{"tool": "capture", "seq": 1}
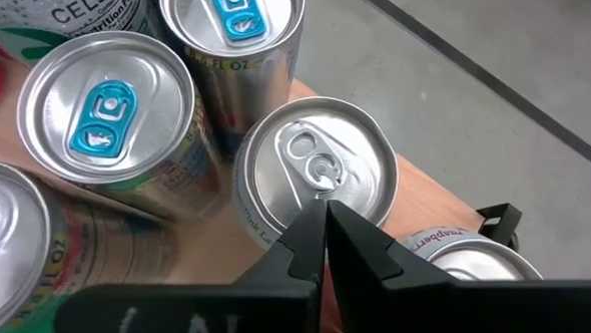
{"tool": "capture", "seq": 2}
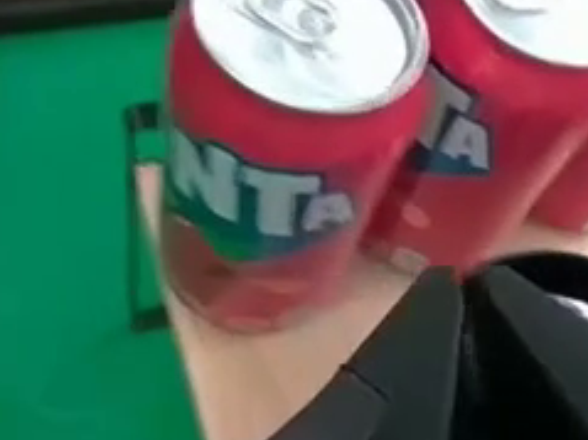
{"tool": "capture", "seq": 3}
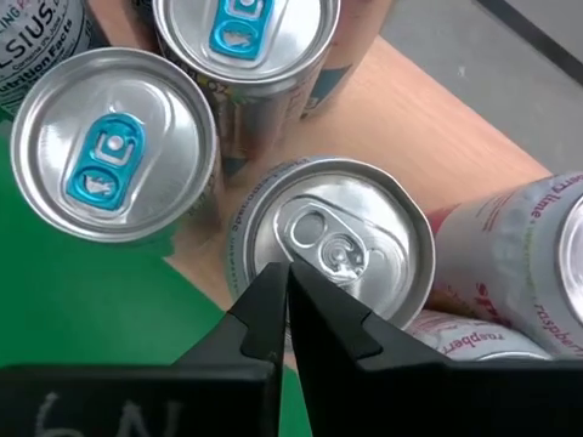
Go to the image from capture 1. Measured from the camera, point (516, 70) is 149.8 cm away.
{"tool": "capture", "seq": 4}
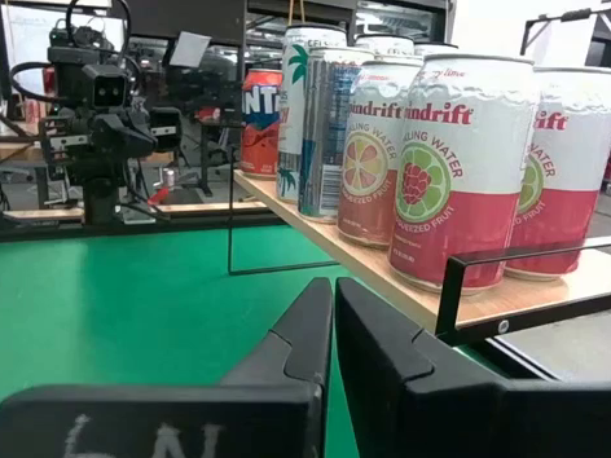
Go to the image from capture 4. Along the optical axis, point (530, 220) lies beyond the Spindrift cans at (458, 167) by 4.1 cm.
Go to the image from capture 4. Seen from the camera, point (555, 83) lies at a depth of 26.3 cm.
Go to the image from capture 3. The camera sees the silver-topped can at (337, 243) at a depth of 12.8 cm.
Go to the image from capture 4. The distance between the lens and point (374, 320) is 8.0 cm.
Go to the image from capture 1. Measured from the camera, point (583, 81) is 152.2 cm away.
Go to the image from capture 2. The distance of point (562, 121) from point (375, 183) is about 5.3 cm.
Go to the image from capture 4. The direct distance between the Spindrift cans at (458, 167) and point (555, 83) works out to 9.1 cm.
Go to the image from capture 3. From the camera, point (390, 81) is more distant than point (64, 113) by 15.9 cm.
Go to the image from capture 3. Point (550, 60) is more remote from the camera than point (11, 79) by 134.1 cm.
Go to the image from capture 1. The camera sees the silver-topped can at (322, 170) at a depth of 11.3 cm.
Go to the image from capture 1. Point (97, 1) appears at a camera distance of 10.0 cm.
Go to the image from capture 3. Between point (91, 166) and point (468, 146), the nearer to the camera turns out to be point (91, 166).
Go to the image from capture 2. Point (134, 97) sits 49.1 cm from the camera.
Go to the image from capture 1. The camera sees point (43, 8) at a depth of 9.2 cm.
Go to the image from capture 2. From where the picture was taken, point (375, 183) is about 19.7 cm away.
